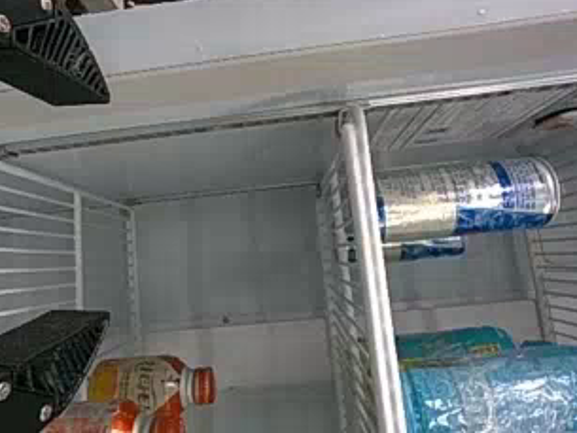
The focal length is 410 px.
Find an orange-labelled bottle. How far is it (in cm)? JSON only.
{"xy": [152, 381], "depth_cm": 42.2}
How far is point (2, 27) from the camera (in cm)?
11.1
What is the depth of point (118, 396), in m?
0.418
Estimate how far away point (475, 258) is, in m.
0.583
